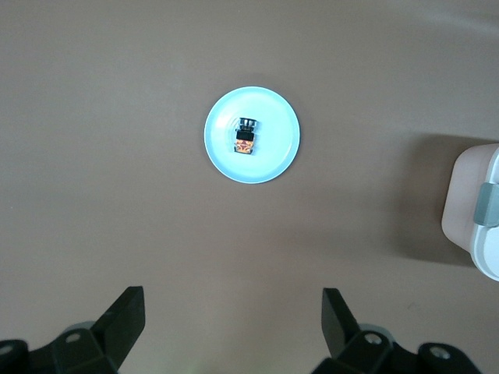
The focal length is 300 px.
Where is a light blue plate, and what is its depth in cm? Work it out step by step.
Position in the image: (276, 144)
Endpoints: (252, 86), (252, 183)
Span in pixels = 183 - 86 = 97 px
Real span ≈ 18.6 cm
Distance from the camera = focal length · real span / span in pixels = 300 · 18.6 / 97 = 57.5 cm
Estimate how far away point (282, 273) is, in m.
0.64
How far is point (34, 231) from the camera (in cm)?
65.3
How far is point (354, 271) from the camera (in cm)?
63.2
